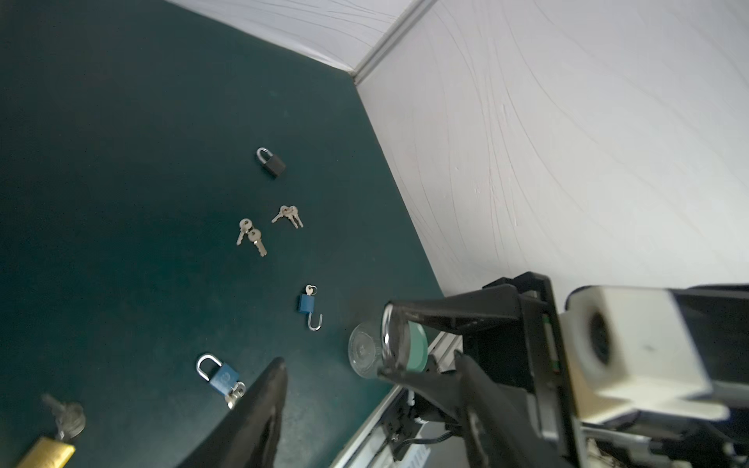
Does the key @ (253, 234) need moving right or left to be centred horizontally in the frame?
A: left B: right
B
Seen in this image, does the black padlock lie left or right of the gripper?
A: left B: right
A
